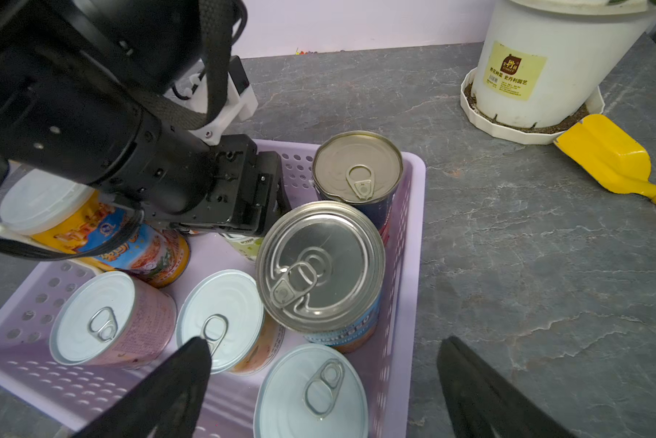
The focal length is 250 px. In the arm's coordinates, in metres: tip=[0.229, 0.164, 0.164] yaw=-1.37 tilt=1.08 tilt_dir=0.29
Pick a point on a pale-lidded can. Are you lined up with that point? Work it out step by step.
Pale-lidded can: at (310, 395)
Spot straight below the gripper: (343, 372)
Offset right in the image ≈ -0.024 m
Offset up in the image ≈ -0.012 m
Image right, in the arm's axes = (cos(yaw), sin(yaw)) = (cos(-1.37), sin(-1.37)) = (0.199, -0.980)
Image up, in the arm's axes = (-sin(yaw), cos(yaw)) = (0.980, 0.199)
Move = offset right × image right + offset up × image up = -0.024 × (0.199, -0.980) + (-0.012) × (0.980, 0.199) = (-0.017, 0.021) m
Goal = tip + move = (0.229, 0.164) + (-0.017, 0.021) = (0.212, 0.185) m
Length of the move = √((-0.017)² + 0.021²) = 0.027 m
Lined up (within 0.02 m)? 0.027 ≥ 0.02, so no
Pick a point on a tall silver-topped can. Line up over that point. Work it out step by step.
Tall silver-topped can: at (320, 265)
Spot straight below the gripper: (343, 372)
Offset right in the image ≈ -0.009 m
Offset up in the image ≈ 0.053 m
Image right, in the arm's axes = (cos(yaw), sin(yaw)) = (cos(-1.37), sin(-1.37)) = (0.199, -0.980)
Image up, in the arm's axes = (-sin(yaw), cos(yaw)) = (0.980, 0.199)
Move = offset right × image right + offset up × image up = -0.009 × (0.199, -0.980) + 0.053 × (0.980, 0.199) = (0.050, 0.019) m
Goal = tip + move = (0.229, 0.164) + (0.050, 0.019) = (0.279, 0.183) m
Length of the move = √(0.050² + 0.019²) = 0.053 m
Lined up to begin with (within 0.02 m)? 0.053 ≥ 0.02, so no
